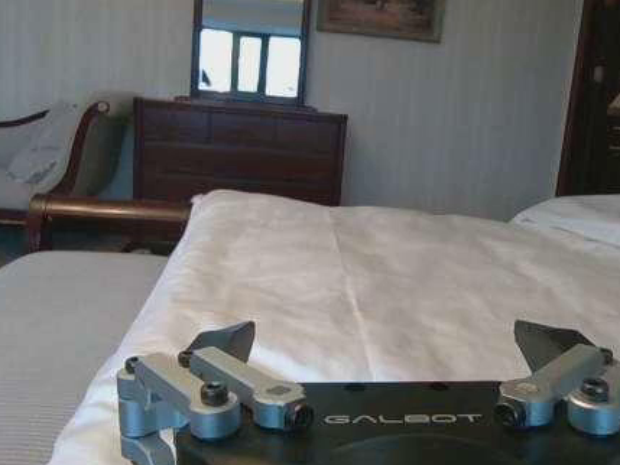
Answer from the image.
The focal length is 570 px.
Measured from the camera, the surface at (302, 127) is 124.0 inches away.
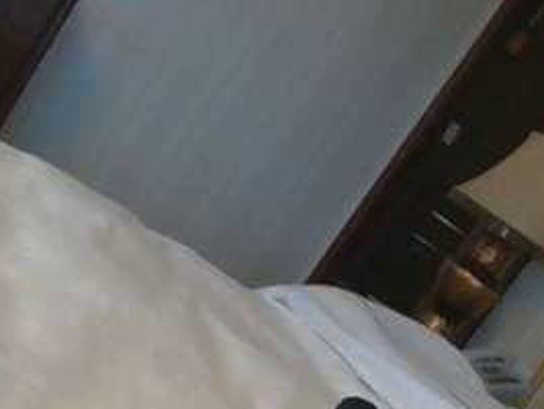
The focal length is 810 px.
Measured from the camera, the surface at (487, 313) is 107.0 inches away.
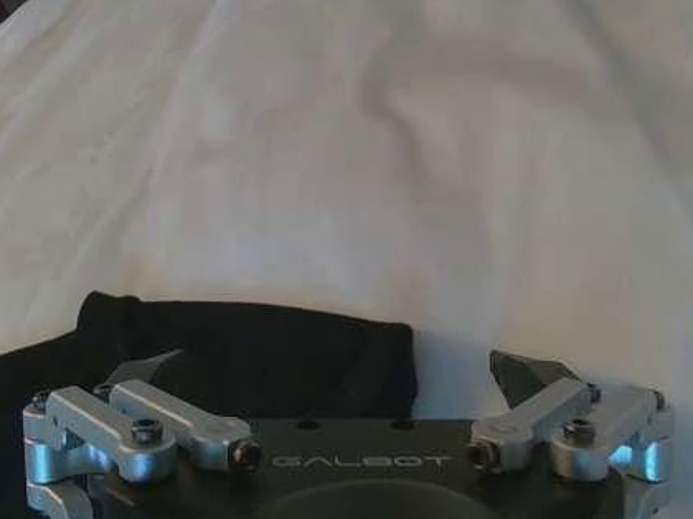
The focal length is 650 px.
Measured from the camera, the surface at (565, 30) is 11.4 inches away.
